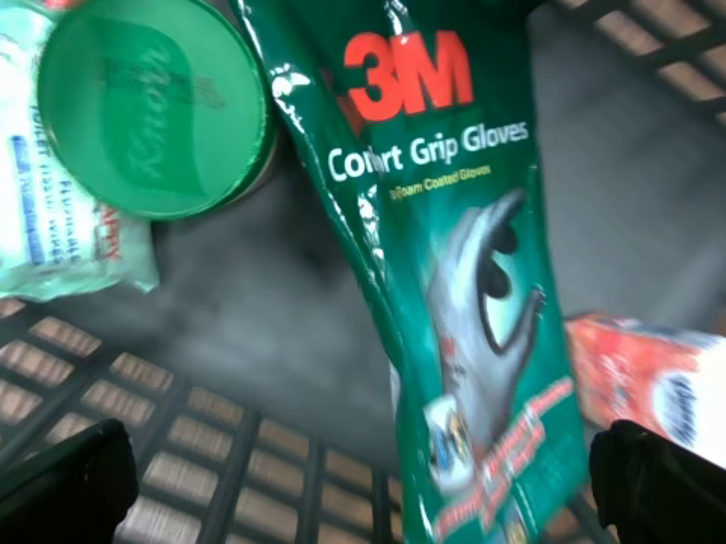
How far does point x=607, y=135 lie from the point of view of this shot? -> The distance between the lens and point x=607, y=135 is 0.229 metres.
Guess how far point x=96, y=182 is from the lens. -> Point x=96, y=182 is at a depth of 0.144 metres.
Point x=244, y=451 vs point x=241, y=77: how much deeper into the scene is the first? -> The distance from the camera to point x=244, y=451 minus the distance to point x=241, y=77 comes out to 0.073 metres.
